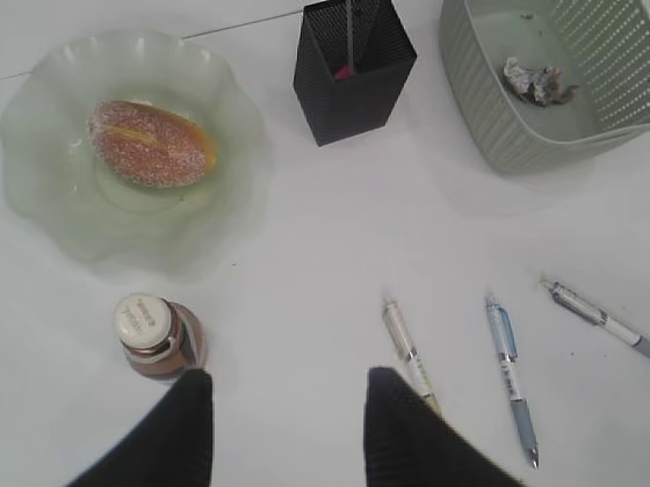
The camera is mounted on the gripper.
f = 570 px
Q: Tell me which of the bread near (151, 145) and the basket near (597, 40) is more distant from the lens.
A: the basket
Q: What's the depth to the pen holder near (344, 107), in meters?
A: 0.489 m
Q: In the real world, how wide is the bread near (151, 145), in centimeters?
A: 6.4 cm
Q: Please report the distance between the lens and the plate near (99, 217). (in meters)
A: 0.505 m
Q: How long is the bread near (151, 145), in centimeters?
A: 11.1 cm
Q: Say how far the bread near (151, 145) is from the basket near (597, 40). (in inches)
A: 17.1 in
